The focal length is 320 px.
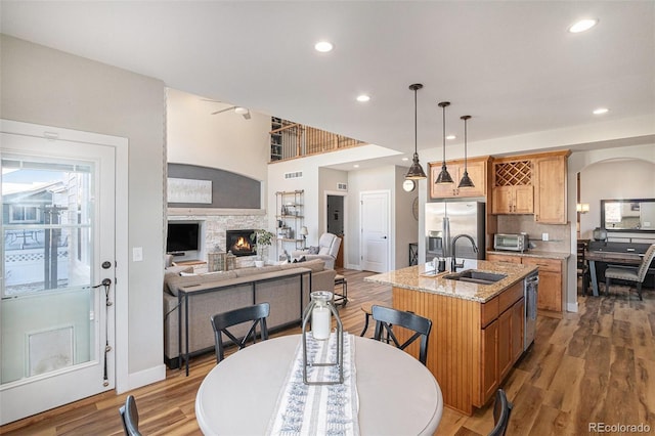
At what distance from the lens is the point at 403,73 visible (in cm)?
279

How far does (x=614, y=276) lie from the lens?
18.4 ft

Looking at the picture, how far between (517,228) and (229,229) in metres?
6.75

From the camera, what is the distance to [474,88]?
10.3 ft

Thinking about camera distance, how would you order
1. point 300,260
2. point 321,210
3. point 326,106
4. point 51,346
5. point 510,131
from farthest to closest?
1. point 321,210
2. point 300,260
3. point 510,131
4. point 326,106
5. point 51,346

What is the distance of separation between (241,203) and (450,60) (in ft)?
24.1

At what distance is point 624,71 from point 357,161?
15.7ft

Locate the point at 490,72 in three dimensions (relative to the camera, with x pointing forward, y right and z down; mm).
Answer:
(2770, 1419, -1267)

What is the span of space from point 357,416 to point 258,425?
36cm

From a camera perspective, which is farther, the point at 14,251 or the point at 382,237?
the point at 382,237

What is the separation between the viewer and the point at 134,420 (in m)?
1.06

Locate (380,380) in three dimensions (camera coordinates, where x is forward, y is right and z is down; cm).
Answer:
(142, 24, 72)

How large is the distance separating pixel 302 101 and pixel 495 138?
3409 mm

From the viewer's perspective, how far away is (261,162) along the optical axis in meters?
9.34

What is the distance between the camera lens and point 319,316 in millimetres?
1429

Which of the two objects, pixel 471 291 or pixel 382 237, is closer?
pixel 471 291

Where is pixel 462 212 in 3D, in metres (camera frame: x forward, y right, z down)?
(5.39, 2.28, -0.10)

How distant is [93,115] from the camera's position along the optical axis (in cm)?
260

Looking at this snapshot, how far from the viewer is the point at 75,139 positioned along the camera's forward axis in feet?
8.24

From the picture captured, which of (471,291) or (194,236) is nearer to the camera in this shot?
(471,291)

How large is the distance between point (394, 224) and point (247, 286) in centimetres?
506

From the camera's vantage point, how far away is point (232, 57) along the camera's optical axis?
8.22ft

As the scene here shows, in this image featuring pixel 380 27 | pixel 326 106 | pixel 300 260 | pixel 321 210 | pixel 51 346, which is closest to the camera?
pixel 380 27
